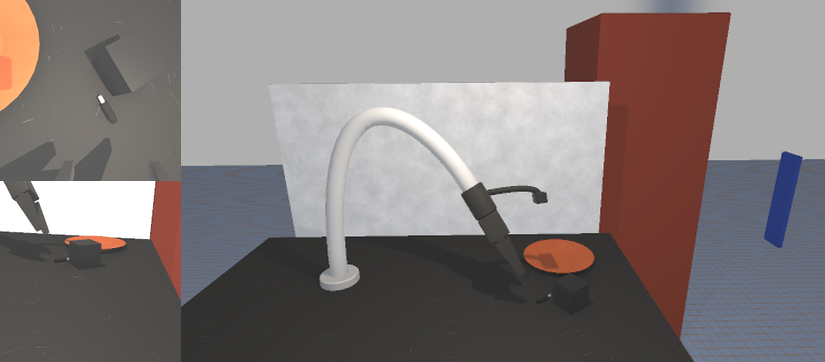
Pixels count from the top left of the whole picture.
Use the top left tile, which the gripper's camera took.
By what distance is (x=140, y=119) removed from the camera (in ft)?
0.731

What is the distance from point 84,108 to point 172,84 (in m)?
0.147

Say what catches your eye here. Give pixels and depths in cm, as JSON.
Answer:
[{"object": "plug", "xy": [108, 110], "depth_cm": 20.2}]

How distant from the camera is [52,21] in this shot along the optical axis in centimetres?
21.0

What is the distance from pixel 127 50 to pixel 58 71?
0.089 metres

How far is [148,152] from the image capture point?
220 millimetres

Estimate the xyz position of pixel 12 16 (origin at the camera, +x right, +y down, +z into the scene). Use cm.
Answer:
(-8.8, -8.4, 18.8)

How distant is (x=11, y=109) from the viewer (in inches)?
7.35

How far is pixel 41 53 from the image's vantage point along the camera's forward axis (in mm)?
202

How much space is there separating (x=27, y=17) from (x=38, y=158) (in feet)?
0.532

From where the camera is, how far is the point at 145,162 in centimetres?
21.7

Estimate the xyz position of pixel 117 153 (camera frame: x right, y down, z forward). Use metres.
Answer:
(0.037, 0.085, 0.209)

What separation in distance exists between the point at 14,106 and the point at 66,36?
0.107m

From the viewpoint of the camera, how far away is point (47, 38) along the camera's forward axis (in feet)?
0.674

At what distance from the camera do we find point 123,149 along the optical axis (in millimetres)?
212
